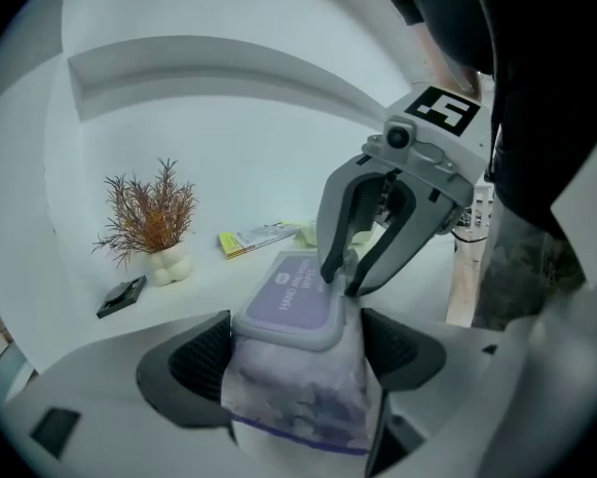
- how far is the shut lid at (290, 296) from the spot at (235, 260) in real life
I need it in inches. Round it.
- 12 inches
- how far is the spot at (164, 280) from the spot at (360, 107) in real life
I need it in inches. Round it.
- 59 inches
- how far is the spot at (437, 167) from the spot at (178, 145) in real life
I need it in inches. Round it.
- 25 inches
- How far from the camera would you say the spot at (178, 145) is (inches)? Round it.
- 15 inches
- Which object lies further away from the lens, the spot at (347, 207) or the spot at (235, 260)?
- the spot at (235, 260)
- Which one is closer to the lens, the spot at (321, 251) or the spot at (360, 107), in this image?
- the spot at (321, 251)
